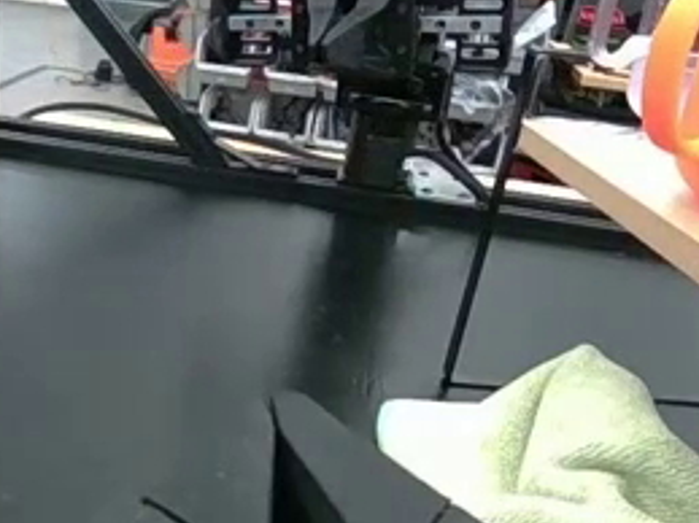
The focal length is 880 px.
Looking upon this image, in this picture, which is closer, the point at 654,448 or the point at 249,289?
the point at 654,448

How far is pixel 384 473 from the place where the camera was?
81mm

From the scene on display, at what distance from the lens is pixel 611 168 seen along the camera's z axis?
36.7cm

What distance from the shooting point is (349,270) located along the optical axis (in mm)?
636

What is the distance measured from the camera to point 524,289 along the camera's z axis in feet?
2.148

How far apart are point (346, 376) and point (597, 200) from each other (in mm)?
188

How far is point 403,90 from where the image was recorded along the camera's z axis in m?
0.721

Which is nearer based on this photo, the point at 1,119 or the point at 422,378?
the point at 422,378

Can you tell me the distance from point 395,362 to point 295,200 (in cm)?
28.1

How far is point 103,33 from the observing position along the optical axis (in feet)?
2.383

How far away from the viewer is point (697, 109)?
0.998 feet

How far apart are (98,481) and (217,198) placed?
1.339ft

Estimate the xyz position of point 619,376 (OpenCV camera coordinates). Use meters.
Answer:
(0.104, 0.046, 0.370)

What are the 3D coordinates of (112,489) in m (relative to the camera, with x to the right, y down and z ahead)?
(-0.100, 0.096, 0.354)

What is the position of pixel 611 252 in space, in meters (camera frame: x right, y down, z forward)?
(0.211, -0.007, 0.776)

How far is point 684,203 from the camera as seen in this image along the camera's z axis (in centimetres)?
33.0

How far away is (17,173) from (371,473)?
0.701m

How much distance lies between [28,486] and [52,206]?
35.1 centimetres

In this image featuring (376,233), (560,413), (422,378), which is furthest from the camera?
(376,233)

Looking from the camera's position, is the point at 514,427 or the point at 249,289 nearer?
the point at 514,427

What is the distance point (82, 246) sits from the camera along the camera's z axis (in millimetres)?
587

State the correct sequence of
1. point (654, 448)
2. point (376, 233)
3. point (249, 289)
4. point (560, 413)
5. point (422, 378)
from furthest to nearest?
point (376, 233)
point (249, 289)
point (422, 378)
point (560, 413)
point (654, 448)

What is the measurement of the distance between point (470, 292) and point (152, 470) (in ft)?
0.685
